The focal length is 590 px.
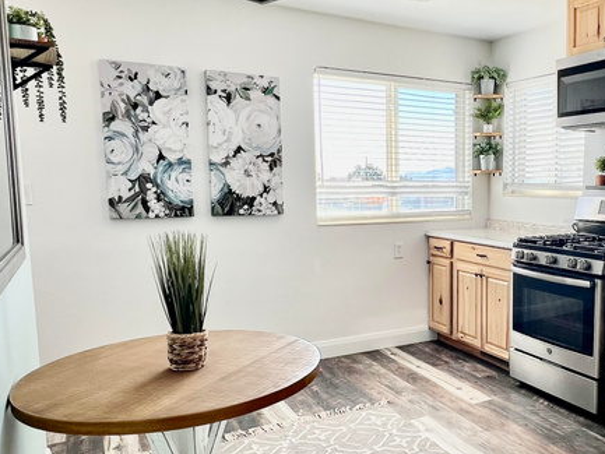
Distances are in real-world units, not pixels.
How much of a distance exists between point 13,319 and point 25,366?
0.41 m

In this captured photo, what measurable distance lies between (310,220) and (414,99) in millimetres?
1314

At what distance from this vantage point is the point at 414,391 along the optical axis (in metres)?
3.62

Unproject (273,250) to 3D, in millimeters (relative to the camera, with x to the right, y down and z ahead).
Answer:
(-150, 178, 4325)

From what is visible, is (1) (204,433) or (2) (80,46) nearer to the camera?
(1) (204,433)

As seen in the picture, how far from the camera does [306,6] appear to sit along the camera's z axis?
13.8 ft

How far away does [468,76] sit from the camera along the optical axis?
4.84m

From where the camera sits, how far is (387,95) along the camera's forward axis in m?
4.63

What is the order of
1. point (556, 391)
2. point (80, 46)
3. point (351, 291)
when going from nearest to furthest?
point (556, 391) < point (80, 46) < point (351, 291)

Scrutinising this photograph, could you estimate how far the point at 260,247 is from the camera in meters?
4.29

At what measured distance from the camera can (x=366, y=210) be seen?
181 inches

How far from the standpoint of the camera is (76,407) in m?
1.62

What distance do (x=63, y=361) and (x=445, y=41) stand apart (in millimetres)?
3829

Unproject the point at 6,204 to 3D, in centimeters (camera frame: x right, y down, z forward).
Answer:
(-80, -6, 198)

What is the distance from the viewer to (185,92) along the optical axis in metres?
4.04

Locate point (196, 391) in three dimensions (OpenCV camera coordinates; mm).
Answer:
(-254, 440, 1653)

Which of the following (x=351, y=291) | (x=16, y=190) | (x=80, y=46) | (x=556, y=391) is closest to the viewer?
(x=16, y=190)

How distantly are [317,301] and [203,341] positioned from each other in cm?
265

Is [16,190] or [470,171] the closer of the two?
[16,190]

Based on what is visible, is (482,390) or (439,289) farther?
(439,289)

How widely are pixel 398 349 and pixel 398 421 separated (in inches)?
56.6

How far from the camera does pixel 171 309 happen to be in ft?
6.08

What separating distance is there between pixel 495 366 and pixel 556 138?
179cm
